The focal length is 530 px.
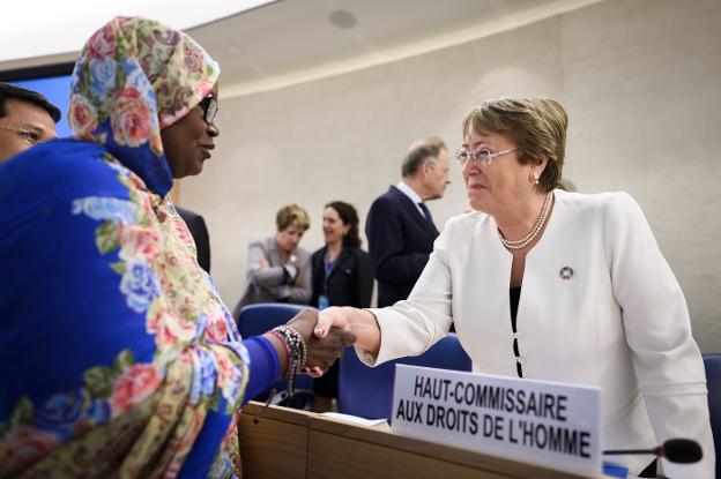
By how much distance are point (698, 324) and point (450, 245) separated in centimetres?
275

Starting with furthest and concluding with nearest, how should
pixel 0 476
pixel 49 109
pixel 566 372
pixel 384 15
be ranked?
pixel 384 15 > pixel 49 109 > pixel 566 372 > pixel 0 476

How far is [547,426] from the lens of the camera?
2.82 ft

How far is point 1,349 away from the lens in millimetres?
822

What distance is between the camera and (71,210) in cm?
85

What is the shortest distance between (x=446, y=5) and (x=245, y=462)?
4.12m

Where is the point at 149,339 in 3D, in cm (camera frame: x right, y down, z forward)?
(-33, 16, 84)

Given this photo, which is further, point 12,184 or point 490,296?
point 490,296

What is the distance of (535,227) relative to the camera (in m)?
1.62

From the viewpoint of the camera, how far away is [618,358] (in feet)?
4.68

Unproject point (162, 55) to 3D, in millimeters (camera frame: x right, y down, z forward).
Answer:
(-399, -370, 1073)

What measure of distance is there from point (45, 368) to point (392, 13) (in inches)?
172

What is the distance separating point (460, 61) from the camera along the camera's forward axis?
4.86 meters

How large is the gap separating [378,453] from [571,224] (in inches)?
36.2

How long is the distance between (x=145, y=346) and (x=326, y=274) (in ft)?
11.3

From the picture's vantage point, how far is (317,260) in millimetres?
4461

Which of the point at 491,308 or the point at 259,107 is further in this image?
the point at 259,107

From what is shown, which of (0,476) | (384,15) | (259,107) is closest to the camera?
(0,476)

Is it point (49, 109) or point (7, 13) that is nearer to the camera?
point (49, 109)

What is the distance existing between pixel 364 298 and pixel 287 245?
2.68 feet

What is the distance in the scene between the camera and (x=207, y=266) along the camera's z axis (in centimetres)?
275

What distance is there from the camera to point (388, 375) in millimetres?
2182

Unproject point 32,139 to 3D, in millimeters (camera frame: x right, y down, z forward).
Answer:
(-1333, -409, 2170)
